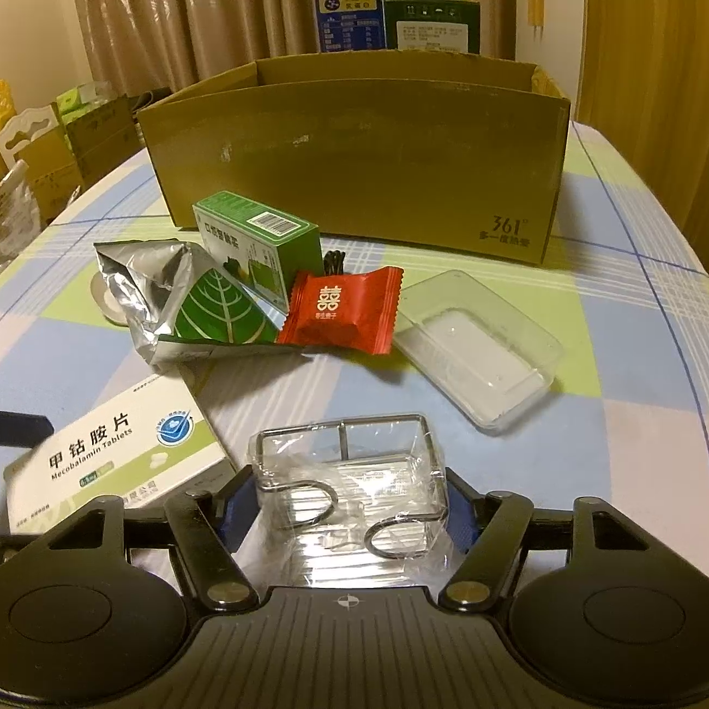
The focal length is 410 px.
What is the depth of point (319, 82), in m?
0.212
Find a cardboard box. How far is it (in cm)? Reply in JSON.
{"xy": [434, 149], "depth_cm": 22.8}
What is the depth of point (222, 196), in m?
0.267
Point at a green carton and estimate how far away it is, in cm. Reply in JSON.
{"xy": [262, 245], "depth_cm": 22.2}
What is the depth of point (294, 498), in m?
0.128
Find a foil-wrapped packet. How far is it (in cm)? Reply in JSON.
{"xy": [183, 311], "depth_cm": 19.7}
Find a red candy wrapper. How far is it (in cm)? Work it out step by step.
Position in the image: (353, 308)
Endpoints: (335, 345), (343, 274)
Size in pixels = √((343 − 335)² + (345 − 274)²) = 71 px
Physical size ≈ 3.8 cm
Depth = focal length × physical size / size in pixels = 410 × 3.8 / 71 = 21.9 cm
